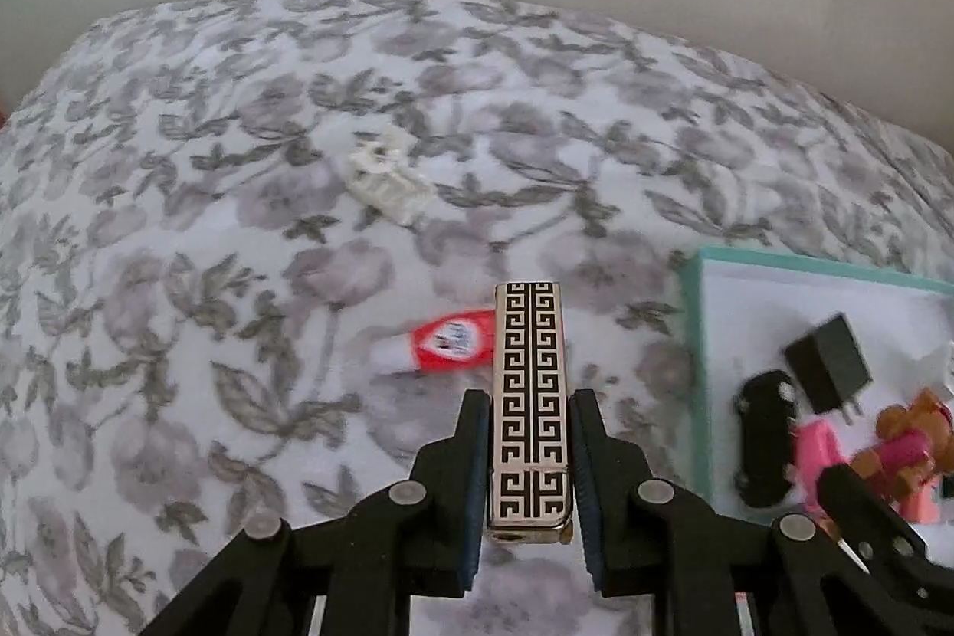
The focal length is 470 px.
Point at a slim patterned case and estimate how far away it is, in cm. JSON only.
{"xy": [532, 492], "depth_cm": 9.3}
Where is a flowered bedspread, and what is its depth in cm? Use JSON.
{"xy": [157, 291], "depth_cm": 23.7}
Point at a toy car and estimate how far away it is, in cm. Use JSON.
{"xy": [765, 405], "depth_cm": 21.8}
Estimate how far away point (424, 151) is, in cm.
30.5
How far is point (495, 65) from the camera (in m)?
0.36
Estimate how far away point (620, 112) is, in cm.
34.3
